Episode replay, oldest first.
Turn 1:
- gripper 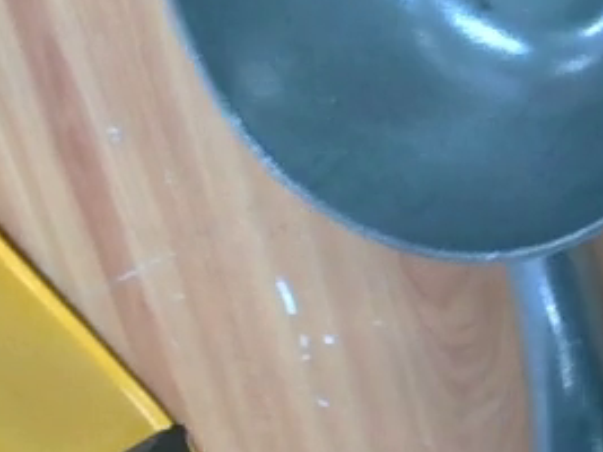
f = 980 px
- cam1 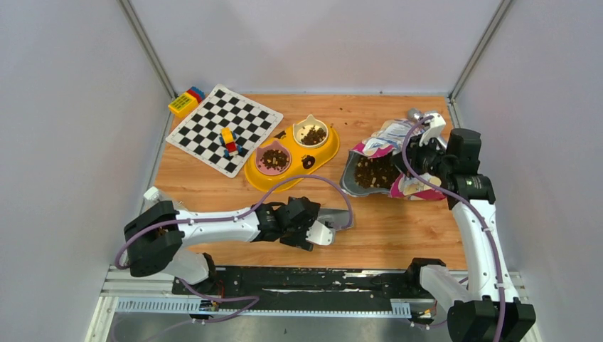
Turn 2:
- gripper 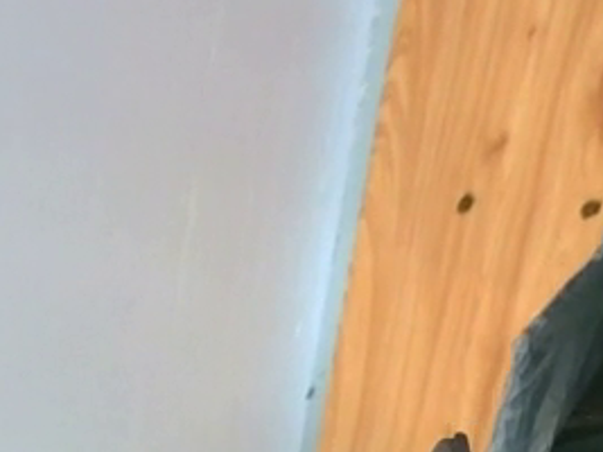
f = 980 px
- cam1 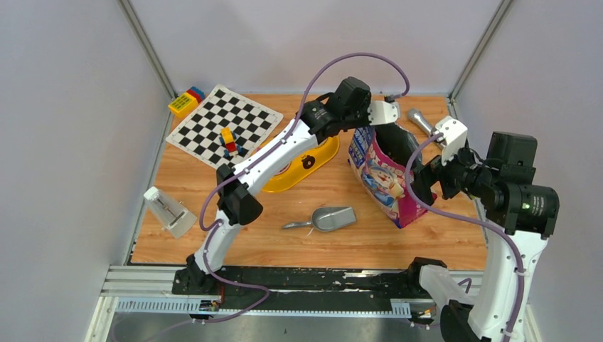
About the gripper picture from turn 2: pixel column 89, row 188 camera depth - 0.497 meters
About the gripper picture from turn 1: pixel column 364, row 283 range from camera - 0.203 meters
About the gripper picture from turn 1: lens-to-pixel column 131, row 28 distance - 0.219 meters
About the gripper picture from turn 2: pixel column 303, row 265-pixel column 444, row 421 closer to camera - Pixel column 444, row 421
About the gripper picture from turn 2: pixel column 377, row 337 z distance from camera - 0.546 meters
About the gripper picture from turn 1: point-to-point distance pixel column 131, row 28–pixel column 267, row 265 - 0.056 meters
